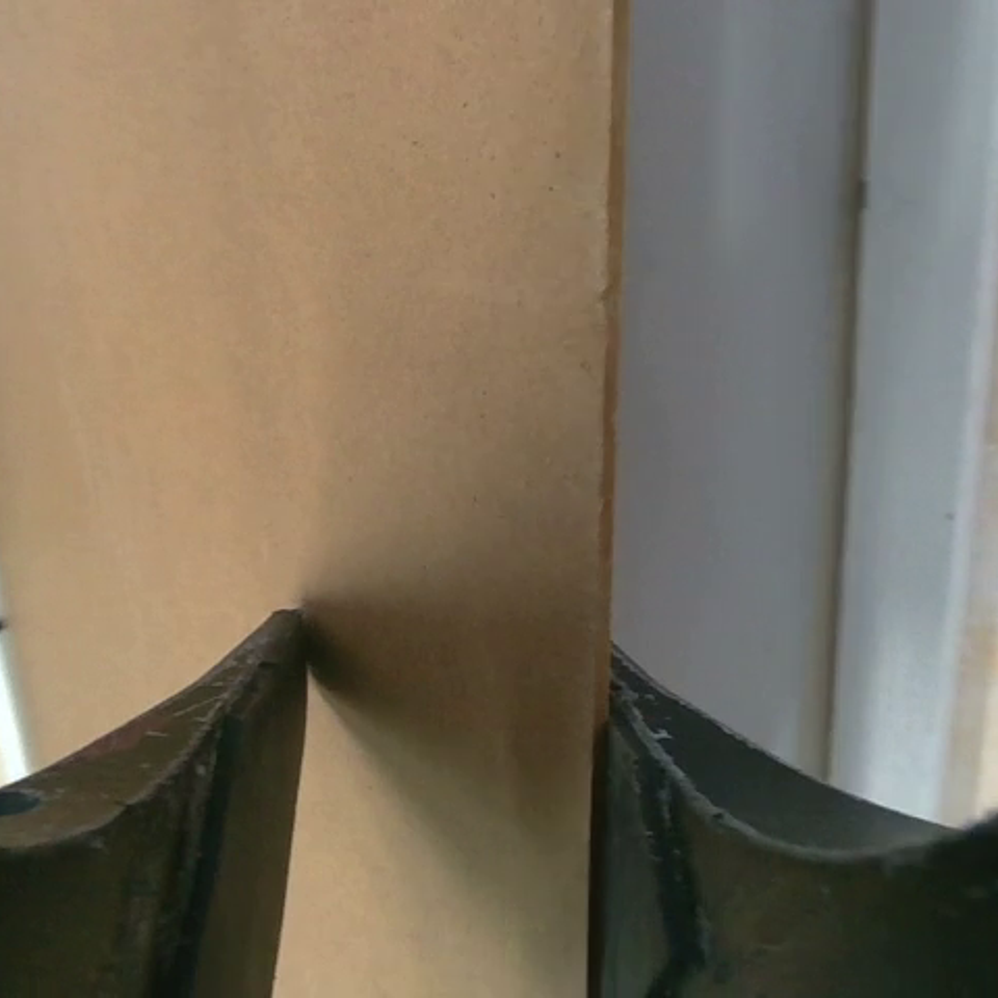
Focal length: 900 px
Question: What's the straight-line gap from fingertip to the white bar seen at x=949, y=42? Report lengths in mm. Reply in plain English.
Answer: Distance from the fingertips to the white bar seen at x=949, y=42: 131 millimetres.

Question: How far forward along the gripper's pointing direction does the brown board seen at x=275, y=217 sit relative to the gripper's fingertips? Report lengths in mm. Use a full sentence.
Answer: In the gripper's forward direction, the gap from the tips to the brown board seen at x=275, y=217 measures 40 millimetres.

Question: The brown board seen at x=275, y=217 on the left side of the tool?
Answer: yes

